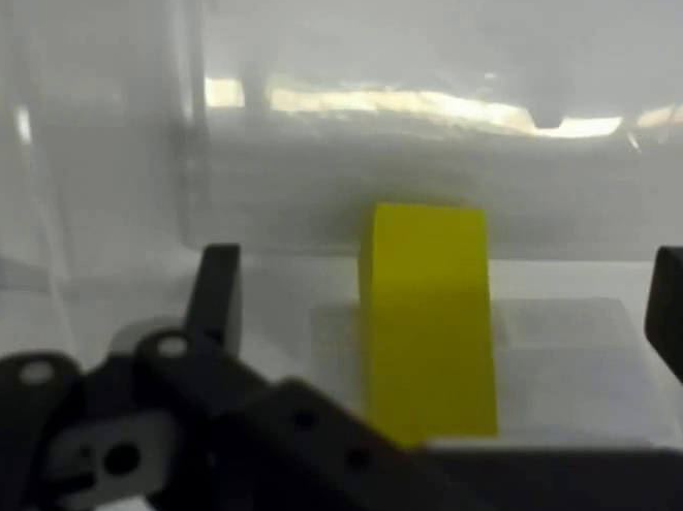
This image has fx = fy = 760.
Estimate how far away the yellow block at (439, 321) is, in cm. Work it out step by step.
Real size: about 2.9 cm
Edges: (361, 326), (490, 319)
Apparent size = sqrt((490 - 361)^2 + (326 - 319)^2) = 129 px
Depth = focal length * real size / apparent size = 760 * 2.9 / 129 = 17.1 cm
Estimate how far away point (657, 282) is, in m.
0.16
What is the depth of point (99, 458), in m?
0.11
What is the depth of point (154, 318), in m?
0.21
